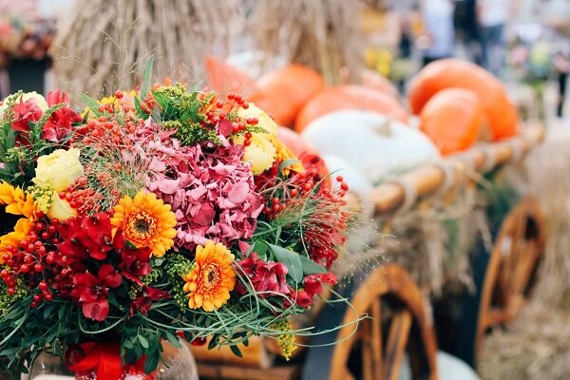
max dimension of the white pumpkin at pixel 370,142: 0.37 metres.
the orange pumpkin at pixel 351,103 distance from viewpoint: 3.52 metres.
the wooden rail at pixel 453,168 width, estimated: 0.07 metres.
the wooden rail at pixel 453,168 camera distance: 3.10 metres.
